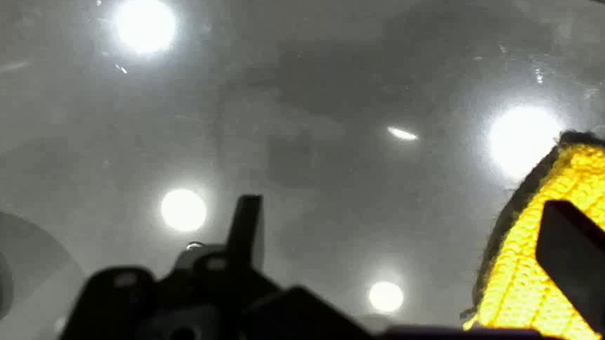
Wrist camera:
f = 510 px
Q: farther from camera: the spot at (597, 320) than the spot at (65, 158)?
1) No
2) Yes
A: 1
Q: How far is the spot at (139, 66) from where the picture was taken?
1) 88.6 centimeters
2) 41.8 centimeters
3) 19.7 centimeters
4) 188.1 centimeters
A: 2
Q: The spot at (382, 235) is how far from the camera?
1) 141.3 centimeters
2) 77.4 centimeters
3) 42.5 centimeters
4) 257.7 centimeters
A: 3
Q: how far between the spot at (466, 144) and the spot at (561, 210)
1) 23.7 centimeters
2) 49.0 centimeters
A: 1
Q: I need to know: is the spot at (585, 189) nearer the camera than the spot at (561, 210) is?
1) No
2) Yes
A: 1
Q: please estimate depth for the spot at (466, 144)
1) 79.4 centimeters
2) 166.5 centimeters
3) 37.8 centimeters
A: 3
